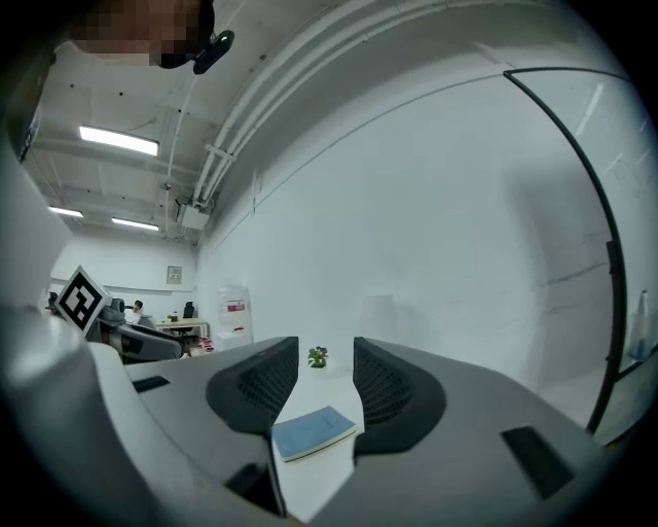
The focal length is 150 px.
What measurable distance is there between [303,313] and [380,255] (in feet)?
1.939

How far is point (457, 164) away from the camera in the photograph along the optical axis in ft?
1.666

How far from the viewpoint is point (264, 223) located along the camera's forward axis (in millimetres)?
1436

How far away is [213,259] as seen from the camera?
8.730 feet

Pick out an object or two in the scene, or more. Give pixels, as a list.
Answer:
- notebook (315,433)

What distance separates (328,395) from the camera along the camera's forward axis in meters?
0.526

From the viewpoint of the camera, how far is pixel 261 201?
5.145 feet

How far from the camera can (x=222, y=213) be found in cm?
266.9

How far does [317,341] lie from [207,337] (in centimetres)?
318.4

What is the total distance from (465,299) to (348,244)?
1.925ft

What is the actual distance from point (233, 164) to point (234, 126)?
142.0cm

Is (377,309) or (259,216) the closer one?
(377,309)

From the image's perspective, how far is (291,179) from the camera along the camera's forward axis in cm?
126.1

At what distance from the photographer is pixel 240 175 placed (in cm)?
232.7

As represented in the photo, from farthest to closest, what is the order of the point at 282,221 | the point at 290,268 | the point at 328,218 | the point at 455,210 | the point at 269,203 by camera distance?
1. the point at 269,203
2. the point at 282,221
3. the point at 290,268
4. the point at 328,218
5. the point at 455,210

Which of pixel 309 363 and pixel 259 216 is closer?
pixel 309 363

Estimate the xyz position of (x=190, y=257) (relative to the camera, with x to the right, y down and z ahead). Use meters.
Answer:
(-4.834, -0.071, 4.424)

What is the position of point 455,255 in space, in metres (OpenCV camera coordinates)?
(0.494, -0.016, 0.501)
